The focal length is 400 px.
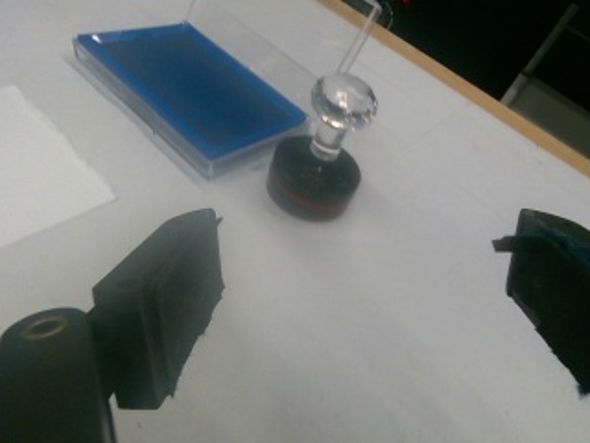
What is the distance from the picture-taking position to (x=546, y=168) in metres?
0.348

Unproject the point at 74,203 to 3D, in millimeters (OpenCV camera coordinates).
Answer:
(-105, -8, 202)

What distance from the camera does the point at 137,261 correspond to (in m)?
0.075

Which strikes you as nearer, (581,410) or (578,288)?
(578,288)

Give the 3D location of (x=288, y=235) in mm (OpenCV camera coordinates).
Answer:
(-3, 8, 222)

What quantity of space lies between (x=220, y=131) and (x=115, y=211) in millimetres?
75

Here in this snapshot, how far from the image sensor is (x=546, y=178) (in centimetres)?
33.7

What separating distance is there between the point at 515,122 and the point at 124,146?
41.8cm

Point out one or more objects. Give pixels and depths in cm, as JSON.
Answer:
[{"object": "white sheet", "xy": [6, 170], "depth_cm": 20.5}, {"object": "round black stamp", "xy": [314, 174], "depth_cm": 22.1}]

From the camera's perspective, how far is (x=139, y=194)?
0.215 meters

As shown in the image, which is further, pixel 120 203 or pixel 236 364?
pixel 120 203

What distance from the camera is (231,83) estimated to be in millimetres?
279

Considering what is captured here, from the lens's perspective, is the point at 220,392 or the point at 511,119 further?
the point at 511,119

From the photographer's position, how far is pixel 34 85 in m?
0.250

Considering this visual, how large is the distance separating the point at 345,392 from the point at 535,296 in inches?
4.24

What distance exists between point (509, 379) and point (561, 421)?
30 mm

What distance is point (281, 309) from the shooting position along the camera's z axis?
190 mm

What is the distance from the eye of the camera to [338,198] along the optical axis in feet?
0.724
